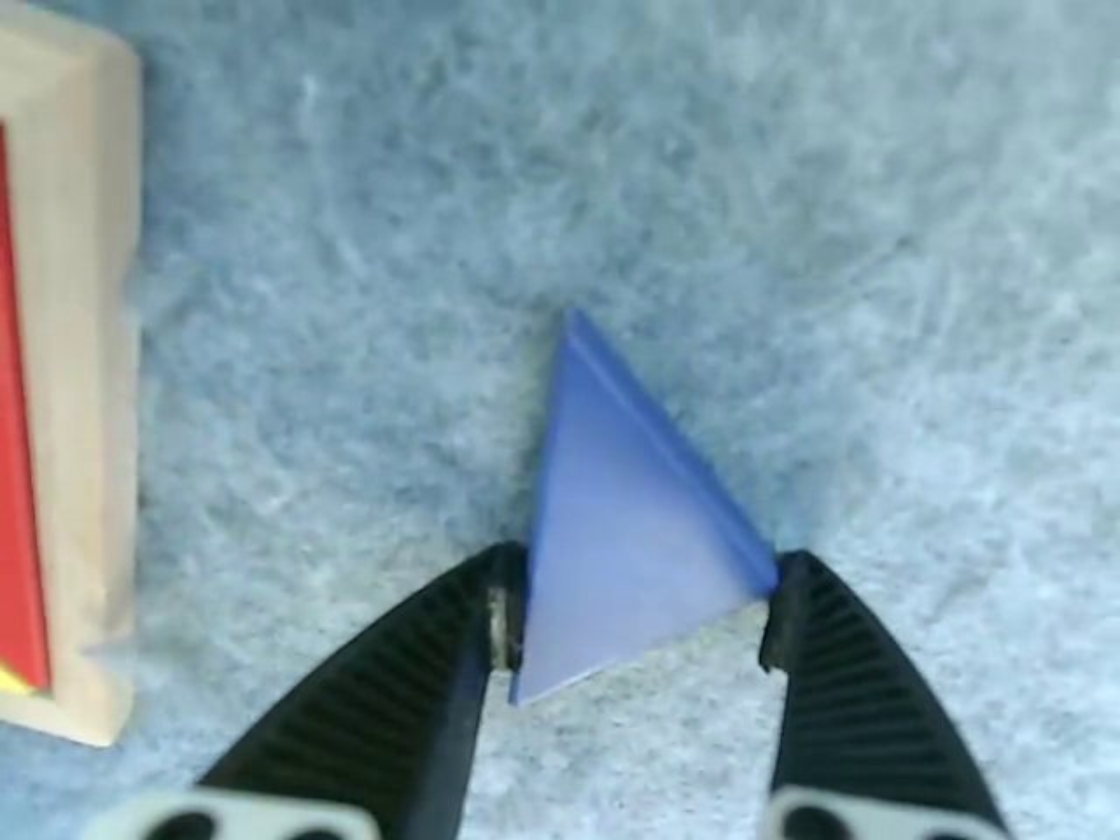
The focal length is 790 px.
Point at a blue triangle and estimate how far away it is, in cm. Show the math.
Location: (630, 506)
Opposite edges: (536, 505), (757, 531)
Size in the image = sqrt((757 - 536)**2 + (531 - 505)**2) = 223 px
True size ~ 3.0 cm
Depth = focal length * true size / size in the image = 790 * 3.0 / 223 = 10.6 cm
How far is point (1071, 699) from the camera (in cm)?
12.1
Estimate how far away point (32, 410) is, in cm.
10.3
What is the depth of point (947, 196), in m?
0.085
